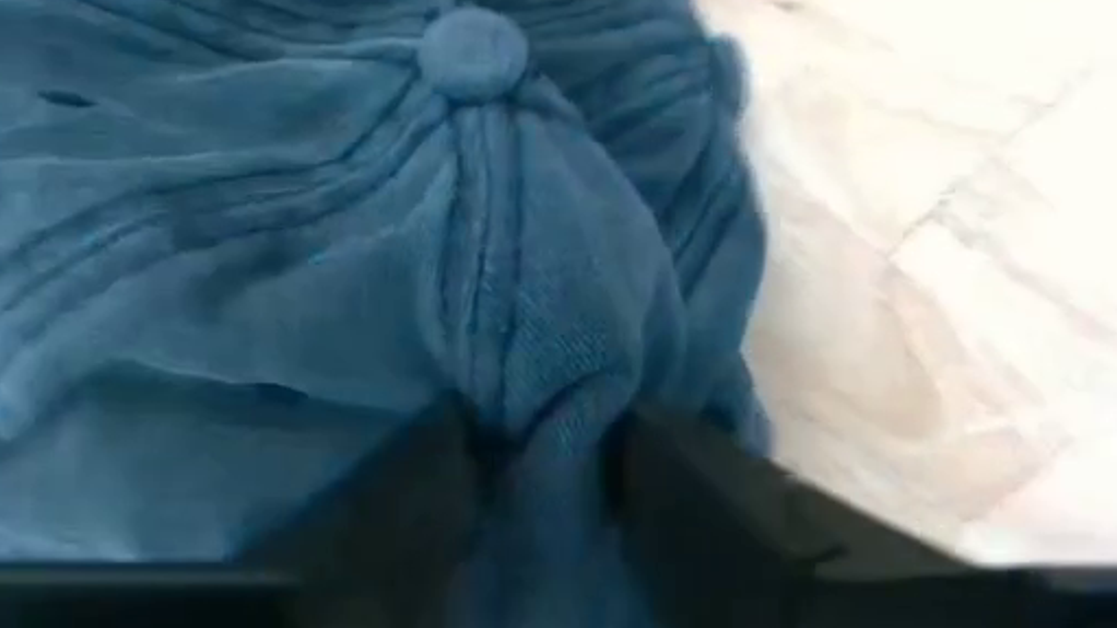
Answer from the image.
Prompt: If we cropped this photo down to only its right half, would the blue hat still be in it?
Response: no

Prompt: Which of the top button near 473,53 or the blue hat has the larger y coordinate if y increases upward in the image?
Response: the top button

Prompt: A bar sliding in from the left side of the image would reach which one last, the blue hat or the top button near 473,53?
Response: the top button

